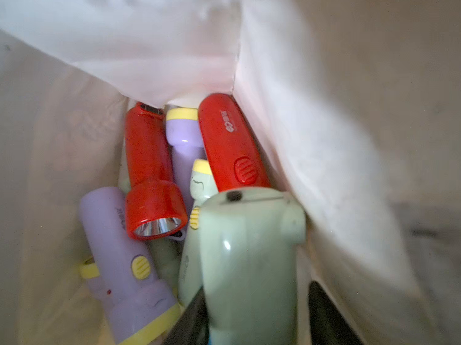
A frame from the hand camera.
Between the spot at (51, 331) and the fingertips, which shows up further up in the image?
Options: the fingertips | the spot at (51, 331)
the fingertips
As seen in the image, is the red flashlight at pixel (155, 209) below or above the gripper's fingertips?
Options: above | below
above
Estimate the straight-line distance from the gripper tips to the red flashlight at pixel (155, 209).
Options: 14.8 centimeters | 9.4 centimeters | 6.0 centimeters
9.4 centimeters
